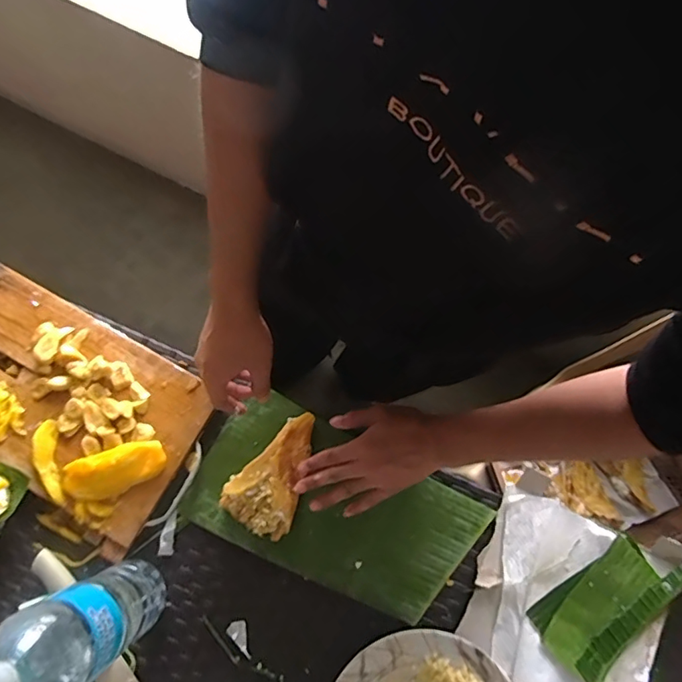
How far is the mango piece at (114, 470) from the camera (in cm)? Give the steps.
Opposite edges: (63, 488), (166, 454)
Real size ≈ 12.6 cm
Size in the image = √((166 − 63)² + (488 − 454)²) = 108 px
Focal length ≈ 500 px
Depth = focal length × real size ÷ size in the image = 500 × 12.6 ÷ 108 = 58.3 cm
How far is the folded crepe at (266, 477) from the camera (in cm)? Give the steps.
Opposite edges: (309, 412), (270, 540)
Real size ≈ 15.8 cm
Size in the image = √((309 − 270)² + (540 − 412)²) = 134 px
Depth = focal length × real size ÷ size in the image = 500 × 15.8 ÷ 134 = 59.0 cm
